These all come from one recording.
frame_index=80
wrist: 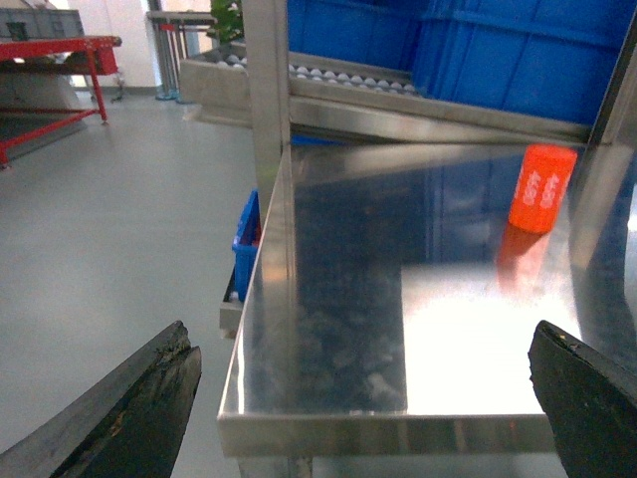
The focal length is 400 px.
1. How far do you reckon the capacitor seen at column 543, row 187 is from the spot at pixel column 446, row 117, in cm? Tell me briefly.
Estimated: 38.4 cm.
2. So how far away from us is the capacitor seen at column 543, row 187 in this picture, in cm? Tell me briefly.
Maybe 40.0 cm.
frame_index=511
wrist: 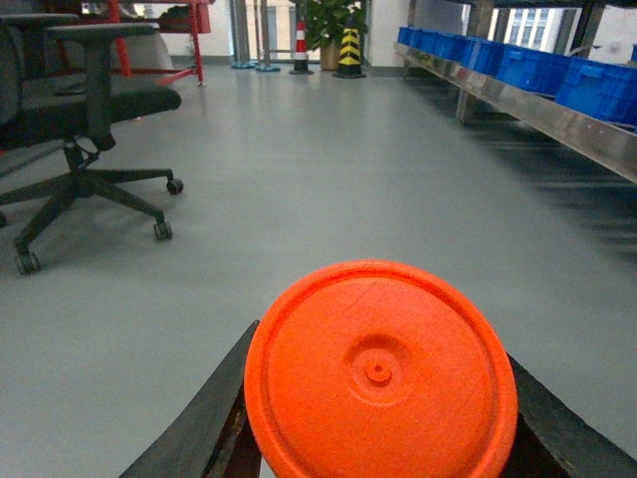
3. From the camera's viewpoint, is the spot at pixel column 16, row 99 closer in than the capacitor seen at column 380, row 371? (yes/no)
no
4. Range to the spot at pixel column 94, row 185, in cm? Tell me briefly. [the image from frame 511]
Approximately 127.4 cm.
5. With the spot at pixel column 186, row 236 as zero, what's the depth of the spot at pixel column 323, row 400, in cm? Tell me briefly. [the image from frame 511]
Close to -123.2 cm.
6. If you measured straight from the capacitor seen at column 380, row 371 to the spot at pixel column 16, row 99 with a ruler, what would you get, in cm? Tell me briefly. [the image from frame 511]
It comes to 121.9 cm.
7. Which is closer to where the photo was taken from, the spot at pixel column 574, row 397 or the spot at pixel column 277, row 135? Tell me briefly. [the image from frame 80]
That's the spot at pixel column 574, row 397.
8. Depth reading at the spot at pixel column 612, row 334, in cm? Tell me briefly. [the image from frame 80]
Depth: 29.1 cm.
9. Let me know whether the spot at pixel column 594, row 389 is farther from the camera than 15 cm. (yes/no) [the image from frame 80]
no
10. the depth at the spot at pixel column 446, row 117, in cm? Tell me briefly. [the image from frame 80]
It's roughly 73.8 cm from the lens.
